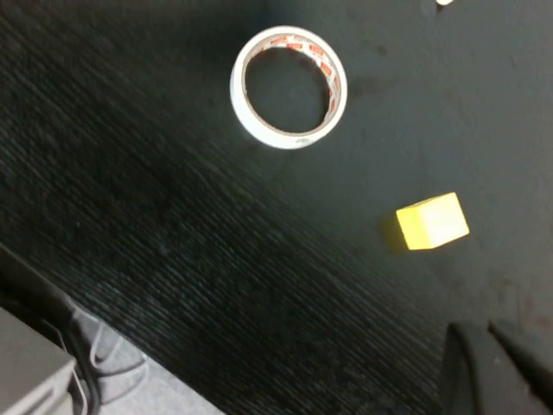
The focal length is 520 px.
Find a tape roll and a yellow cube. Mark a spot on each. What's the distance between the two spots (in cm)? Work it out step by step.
Tape roll: pixel (289, 86), depth ≈ 43.2 cm
Yellow cube: pixel (431, 220), depth ≈ 41.7 cm
Difference across the image ≈ 15.8 cm
Depth difference = 43.2 − 41.7 = 1.5 cm
Total distance = √(difference across the image² + depth difference²) = √(15.8² + 1.5²) = 15.9 cm
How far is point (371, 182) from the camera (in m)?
0.45
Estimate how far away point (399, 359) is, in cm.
44.4
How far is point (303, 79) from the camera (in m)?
0.44
